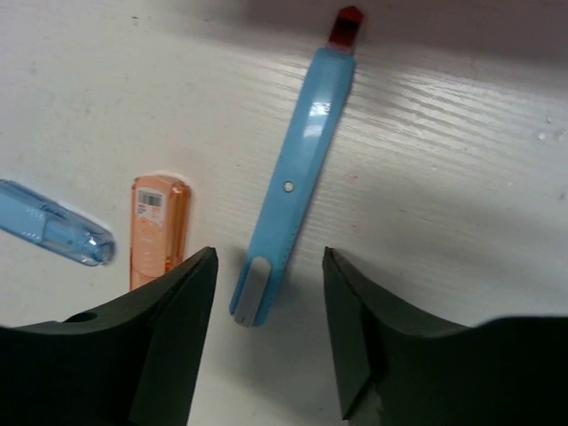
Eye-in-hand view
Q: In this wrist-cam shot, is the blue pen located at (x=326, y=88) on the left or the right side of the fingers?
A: right
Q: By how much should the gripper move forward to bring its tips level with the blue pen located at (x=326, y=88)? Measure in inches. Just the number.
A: 1.9
